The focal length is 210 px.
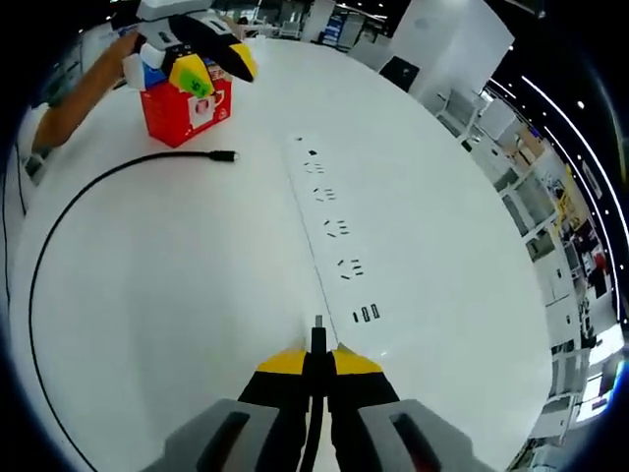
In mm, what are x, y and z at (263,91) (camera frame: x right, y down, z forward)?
(-103, -305, 312)

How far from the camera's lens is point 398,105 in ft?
1.58

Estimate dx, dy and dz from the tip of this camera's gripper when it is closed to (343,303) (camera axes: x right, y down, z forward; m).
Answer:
(0.010, -0.011, 0.034)

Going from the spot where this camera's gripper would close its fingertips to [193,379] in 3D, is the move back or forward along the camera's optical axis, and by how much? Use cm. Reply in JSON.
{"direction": "back", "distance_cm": 2.2}

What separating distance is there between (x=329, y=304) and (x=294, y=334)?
37 mm

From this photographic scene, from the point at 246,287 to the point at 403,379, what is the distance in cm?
15.2

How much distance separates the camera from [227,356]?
0.398 feet

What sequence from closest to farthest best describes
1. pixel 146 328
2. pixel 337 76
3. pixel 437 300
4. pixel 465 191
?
pixel 146 328 < pixel 437 300 < pixel 465 191 < pixel 337 76

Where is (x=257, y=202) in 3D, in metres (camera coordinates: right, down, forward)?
(-0.055, -0.043, 0.187)

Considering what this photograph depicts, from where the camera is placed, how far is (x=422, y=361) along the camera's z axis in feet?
0.50

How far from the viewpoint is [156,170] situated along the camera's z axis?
174 mm

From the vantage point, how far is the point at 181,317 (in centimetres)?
12.4

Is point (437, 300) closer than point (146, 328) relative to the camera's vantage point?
No

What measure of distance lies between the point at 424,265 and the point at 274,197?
17.2 centimetres

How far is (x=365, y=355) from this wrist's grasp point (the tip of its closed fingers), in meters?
0.04

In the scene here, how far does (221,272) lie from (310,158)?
0.549 feet

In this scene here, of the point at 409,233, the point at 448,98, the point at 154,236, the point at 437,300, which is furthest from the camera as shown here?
the point at 448,98

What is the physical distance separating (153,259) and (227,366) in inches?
4.16

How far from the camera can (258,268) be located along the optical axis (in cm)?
15.8

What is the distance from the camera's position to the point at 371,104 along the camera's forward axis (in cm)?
40.7

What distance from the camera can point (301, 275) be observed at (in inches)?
6.48

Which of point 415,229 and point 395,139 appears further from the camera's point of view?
point 395,139

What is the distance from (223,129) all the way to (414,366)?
351mm

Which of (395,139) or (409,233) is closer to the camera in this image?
(409,233)

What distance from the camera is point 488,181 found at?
0.45 meters

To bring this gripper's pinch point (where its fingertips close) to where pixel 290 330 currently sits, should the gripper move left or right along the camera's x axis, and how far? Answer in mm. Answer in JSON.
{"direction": "left", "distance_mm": 30}

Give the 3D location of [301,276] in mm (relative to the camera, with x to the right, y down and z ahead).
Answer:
(-12, 23, 164)
